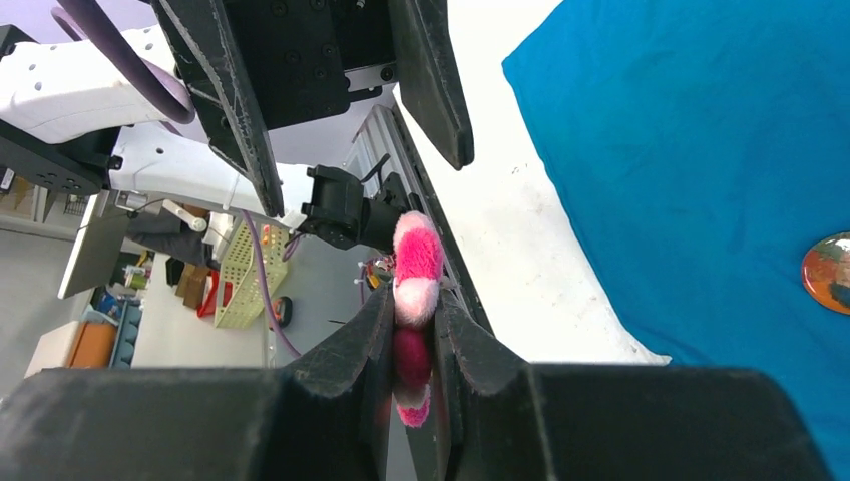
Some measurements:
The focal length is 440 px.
Query: Suppose a camera move to centre the garment at (683, 95) is too small. Which side of centre will the garment at (683, 95) still be on, left or right?
Result: Right.
Query: Is the gripper's right side, from the camera's view, the side facing the round orange pin?
Result: Yes.
Query: Rotate the picture 90 degrees clockwise: which edge, bottom or top, is the round orange pin now closer to?
Result: Bottom.
